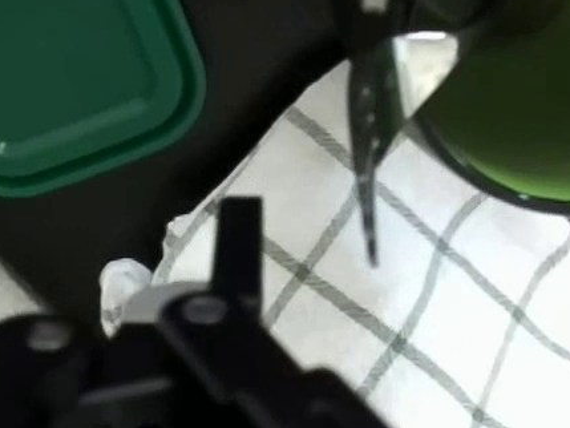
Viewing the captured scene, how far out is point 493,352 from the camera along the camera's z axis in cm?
31.3

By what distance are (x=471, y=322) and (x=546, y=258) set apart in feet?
0.131

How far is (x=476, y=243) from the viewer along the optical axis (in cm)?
32.0

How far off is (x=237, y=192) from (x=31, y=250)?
0.082m

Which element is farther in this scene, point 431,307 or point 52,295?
point 52,295

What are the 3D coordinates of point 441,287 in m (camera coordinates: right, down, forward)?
(0.048, 0.023, 0.306)

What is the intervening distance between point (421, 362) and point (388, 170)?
0.059m

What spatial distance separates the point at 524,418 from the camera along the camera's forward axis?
1.020 feet

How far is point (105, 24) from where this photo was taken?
29.5 centimetres

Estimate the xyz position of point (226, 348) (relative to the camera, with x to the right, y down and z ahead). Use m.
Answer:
(-0.007, 0.016, 0.116)

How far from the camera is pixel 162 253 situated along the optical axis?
1.107ft

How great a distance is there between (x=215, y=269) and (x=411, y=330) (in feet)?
0.537

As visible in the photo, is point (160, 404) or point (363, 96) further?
point (363, 96)

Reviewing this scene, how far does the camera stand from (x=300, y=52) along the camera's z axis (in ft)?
1.008

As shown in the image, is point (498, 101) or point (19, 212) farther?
point (19, 212)

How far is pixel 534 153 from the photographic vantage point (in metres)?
0.226

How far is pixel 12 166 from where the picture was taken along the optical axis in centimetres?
31.3

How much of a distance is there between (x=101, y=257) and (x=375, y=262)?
0.102 metres

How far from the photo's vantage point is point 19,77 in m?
0.301

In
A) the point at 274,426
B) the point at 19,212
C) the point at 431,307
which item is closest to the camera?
the point at 274,426

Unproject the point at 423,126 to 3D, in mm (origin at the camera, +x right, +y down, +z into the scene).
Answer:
(29, -19, 208)

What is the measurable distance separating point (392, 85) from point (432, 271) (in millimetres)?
135

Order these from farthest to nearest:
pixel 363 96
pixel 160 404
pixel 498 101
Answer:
pixel 498 101, pixel 363 96, pixel 160 404
